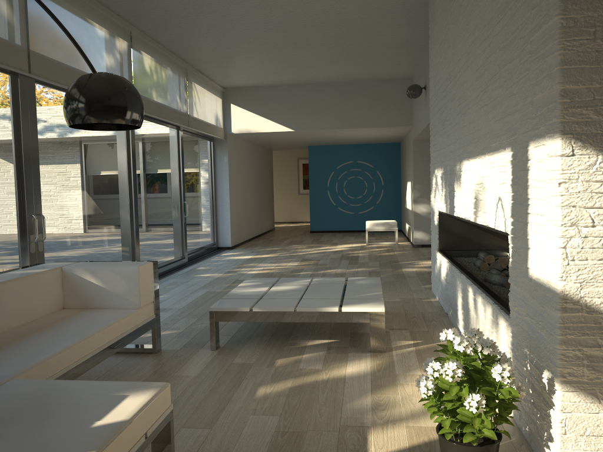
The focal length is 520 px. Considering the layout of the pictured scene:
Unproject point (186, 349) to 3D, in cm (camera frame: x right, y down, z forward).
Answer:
(-82, 93, 371)

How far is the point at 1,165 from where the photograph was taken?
392cm

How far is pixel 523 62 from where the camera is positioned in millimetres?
2239

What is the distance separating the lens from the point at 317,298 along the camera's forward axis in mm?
3893

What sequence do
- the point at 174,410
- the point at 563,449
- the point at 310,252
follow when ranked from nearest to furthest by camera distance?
the point at 563,449 < the point at 174,410 < the point at 310,252

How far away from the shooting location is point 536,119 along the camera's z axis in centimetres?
207

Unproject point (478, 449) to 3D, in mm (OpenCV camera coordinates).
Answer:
(644, 838, 1902)

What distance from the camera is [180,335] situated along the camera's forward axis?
4.08 metres

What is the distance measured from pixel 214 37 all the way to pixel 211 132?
103 inches

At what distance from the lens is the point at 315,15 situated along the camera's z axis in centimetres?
581

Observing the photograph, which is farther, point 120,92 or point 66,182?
point 66,182

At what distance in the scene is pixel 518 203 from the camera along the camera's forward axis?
92.2 inches

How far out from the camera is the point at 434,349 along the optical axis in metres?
3.58

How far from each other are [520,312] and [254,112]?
26.3 feet

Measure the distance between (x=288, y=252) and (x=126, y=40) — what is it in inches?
184

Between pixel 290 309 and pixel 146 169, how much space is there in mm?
3871

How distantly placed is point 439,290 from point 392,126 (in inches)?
200

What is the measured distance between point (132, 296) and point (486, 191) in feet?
7.50

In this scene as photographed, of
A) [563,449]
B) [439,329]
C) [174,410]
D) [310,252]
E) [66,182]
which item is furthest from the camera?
[310,252]

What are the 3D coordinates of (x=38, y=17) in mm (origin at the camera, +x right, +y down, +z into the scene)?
(-2160, -1660, 4290)

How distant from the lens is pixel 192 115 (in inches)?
318

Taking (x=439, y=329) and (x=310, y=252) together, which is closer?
(x=439, y=329)
